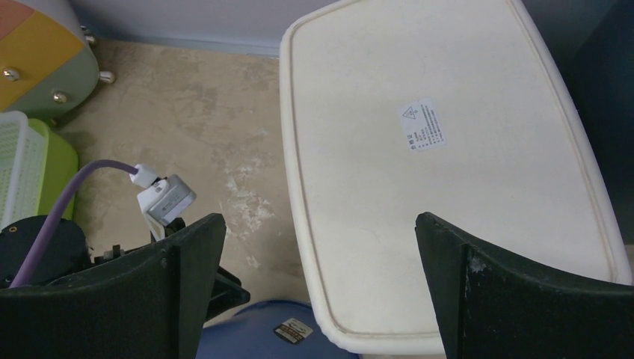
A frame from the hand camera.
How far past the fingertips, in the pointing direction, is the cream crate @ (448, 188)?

8.1 centimetres

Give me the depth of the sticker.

28.4 centimetres

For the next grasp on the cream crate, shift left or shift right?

right

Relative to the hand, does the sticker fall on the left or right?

right

